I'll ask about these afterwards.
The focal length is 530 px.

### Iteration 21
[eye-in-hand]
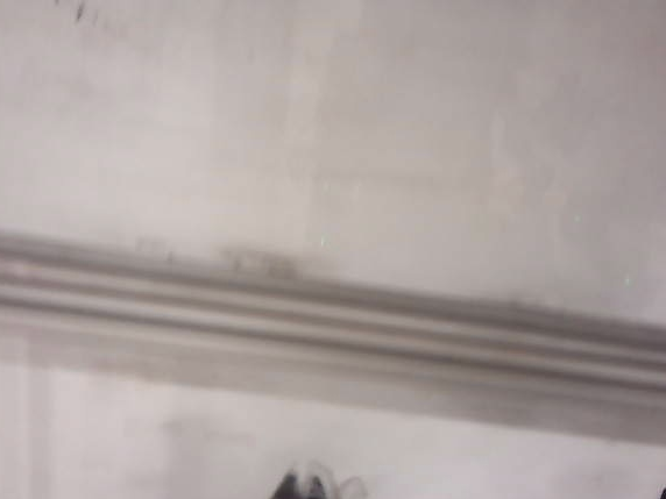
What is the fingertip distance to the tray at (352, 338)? 335mm.

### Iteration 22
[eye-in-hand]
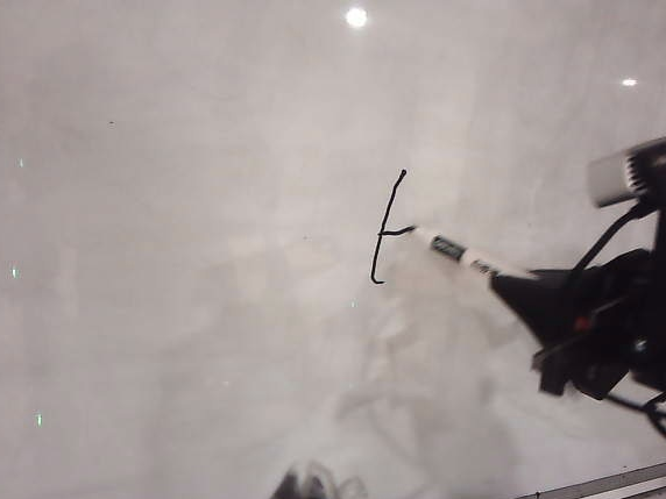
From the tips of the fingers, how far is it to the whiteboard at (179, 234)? 270mm.

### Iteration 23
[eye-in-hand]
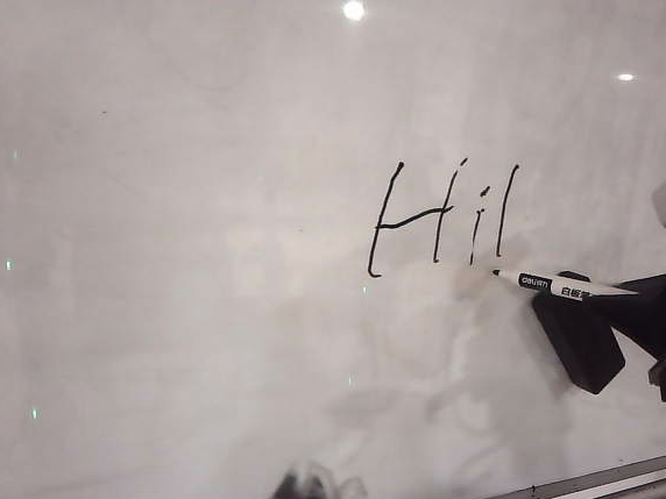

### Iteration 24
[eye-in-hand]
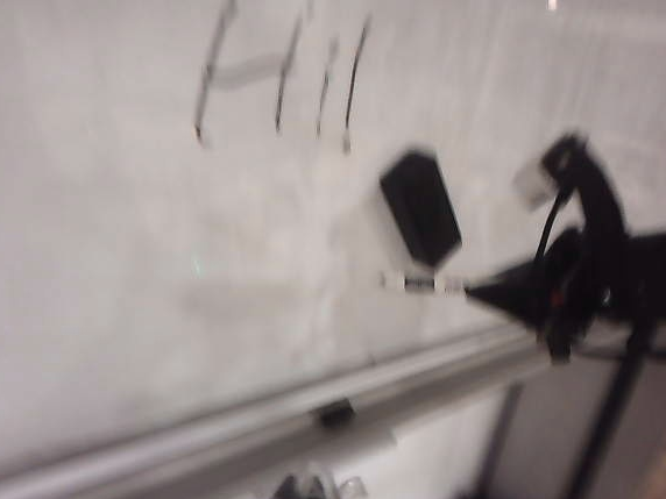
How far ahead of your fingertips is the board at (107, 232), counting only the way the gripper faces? 235mm.
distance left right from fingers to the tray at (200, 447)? Left 119mm.
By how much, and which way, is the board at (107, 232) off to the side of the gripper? Left 143mm.
